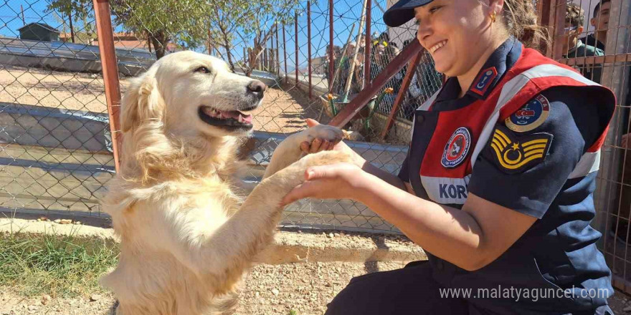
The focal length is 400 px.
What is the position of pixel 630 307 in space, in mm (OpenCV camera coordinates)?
(2112, 1007, 2703)

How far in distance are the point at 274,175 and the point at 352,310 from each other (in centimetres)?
68

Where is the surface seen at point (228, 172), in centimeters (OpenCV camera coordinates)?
(-51, 9, 236)

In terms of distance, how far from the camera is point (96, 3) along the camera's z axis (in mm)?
2695

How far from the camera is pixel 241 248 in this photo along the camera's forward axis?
1.63m

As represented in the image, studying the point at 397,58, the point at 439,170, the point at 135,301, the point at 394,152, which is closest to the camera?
the point at 439,170

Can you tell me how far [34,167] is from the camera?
11.9 feet

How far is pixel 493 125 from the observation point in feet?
4.33

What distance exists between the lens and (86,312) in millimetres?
2807

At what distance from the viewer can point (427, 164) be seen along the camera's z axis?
5.37 feet

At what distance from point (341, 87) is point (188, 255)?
284 inches

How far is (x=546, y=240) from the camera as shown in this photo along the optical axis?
1.36 meters

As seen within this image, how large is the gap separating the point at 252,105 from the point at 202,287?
38.9 inches

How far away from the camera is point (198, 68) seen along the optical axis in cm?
235

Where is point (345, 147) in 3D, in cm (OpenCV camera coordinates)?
(15, -5, 202)

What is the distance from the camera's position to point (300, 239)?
342cm

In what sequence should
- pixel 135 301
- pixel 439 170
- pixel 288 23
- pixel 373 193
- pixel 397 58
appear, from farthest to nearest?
pixel 288 23 → pixel 397 58 → pixel 135 301 → pixel 439 170 → pixel 373 193

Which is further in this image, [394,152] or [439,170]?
[394,152]

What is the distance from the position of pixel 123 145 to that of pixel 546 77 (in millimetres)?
2000

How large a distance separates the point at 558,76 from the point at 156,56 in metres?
6.49

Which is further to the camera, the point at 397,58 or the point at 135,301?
the point at 397,58

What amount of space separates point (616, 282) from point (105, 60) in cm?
394
